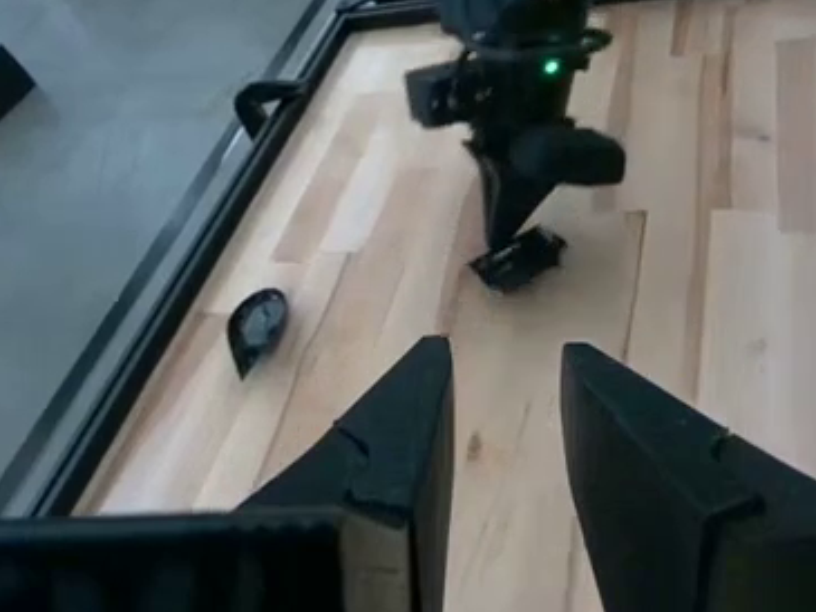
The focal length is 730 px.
The approach depth from the fingertips to the plate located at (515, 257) is about fifteen inches.
